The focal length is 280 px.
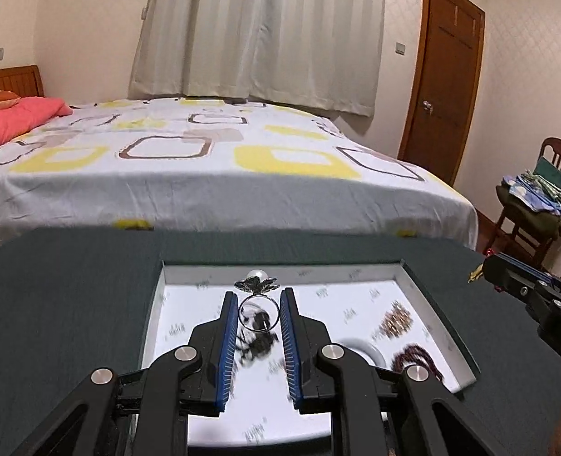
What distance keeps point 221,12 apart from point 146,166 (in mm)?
1460

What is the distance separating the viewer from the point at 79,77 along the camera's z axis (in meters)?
1.343

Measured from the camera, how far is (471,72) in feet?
5.853

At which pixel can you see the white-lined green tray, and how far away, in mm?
(155, 316), 255 mm

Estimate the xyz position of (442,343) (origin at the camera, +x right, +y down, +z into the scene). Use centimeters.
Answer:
(19.8, 13.7, 27.4)

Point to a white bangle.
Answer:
[367,346]

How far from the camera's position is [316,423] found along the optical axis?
0.640 ft

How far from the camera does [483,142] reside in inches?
78.03

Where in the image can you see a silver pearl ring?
[257,294]

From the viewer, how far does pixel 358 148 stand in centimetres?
88.2

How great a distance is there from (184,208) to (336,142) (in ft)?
1.984

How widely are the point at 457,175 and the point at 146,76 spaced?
2798 millimetres

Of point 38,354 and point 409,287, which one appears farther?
point 409,287

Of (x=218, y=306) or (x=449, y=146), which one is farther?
(x=449, y=146)

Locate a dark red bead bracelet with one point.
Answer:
[414, 357]

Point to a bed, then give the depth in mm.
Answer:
[164, 163], 508 mm

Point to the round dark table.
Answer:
(6, 335)

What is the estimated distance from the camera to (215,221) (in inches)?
19.13

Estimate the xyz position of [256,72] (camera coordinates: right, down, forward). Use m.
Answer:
(-0.137, -0.992, 1.576)

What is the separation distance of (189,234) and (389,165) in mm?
566

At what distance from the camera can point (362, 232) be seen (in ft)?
1.813

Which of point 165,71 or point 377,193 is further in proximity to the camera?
point 165,71

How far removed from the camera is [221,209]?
486 mm
